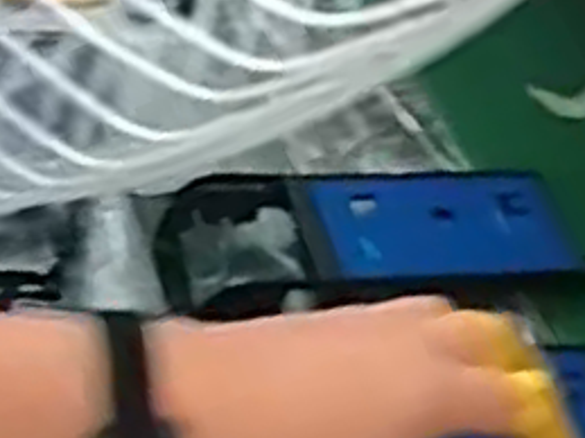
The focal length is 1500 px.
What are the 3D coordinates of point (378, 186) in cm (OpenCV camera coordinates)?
(4.4, -1.7, 78.0)

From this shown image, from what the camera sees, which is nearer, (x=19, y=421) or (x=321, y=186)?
(x=19, y=421)

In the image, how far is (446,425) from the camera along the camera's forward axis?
513 millimetres

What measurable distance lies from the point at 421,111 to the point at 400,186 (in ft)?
0.26

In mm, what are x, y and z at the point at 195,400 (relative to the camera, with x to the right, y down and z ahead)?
(-31, 59, 485)

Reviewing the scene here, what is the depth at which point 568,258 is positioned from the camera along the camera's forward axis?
2.491 ft

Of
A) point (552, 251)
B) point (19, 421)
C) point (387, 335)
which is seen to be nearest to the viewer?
point (19, 421)

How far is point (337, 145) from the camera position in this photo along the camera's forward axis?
0.83 metres

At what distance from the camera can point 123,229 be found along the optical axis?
0.79 m

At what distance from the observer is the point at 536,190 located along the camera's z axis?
0.78 meters

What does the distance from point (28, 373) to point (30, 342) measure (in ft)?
0.04

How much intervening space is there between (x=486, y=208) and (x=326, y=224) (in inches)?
3.24

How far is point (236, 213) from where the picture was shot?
2.539 feet

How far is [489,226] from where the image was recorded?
30.34 inches

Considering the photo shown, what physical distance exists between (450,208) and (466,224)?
0.01 m

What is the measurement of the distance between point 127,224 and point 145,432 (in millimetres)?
323

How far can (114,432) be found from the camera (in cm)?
48.3

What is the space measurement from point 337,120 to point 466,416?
0.34m

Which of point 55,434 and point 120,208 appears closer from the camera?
point 55,434

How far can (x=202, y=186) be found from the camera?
75.9 cm

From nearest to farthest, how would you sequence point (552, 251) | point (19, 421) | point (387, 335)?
point (19, 421), point (387, 335), point (552, 251)

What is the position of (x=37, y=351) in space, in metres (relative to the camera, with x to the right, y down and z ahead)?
(-0.082, 0.043, 0.480)

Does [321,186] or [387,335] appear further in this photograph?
[321,186]
